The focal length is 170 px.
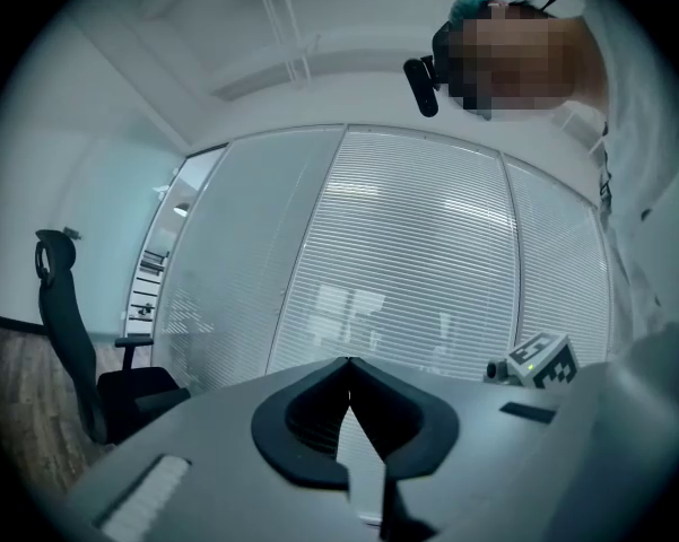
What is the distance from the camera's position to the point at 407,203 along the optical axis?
0.798 m

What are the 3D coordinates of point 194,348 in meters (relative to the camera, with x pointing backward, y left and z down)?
(-0.836, 0.917, 0.481)

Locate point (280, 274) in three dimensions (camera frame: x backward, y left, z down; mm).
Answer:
(-832, 295, 19)

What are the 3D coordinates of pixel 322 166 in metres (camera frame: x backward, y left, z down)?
(-0.976, 0.109, -0.656)

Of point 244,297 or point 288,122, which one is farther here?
point 288,122

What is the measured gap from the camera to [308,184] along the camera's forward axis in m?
0.954

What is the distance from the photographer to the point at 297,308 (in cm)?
76.5

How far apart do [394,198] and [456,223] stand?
33.7cm

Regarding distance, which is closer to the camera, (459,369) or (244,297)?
(459,369)

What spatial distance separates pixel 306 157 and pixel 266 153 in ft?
1.337

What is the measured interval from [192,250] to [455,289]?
1.650 meters

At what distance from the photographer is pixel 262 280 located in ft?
2.774

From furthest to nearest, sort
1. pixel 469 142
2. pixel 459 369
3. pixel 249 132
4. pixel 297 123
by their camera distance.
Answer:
pixel 249 132 → pixel 297 123 → pixel 469 142 → pixel 459 369

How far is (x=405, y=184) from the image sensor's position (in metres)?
0.831

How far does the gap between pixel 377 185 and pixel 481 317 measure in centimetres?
82.7

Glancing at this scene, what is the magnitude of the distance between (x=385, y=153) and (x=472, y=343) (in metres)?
1.132

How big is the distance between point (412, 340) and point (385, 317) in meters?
0.147

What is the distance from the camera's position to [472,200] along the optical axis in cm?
73.7

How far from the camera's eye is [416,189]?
812 millimetres

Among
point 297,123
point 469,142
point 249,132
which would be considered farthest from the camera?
point 249,132

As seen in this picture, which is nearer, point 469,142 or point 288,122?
point 469,142

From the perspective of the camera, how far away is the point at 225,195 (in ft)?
3.622

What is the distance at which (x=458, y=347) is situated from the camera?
0.584 m
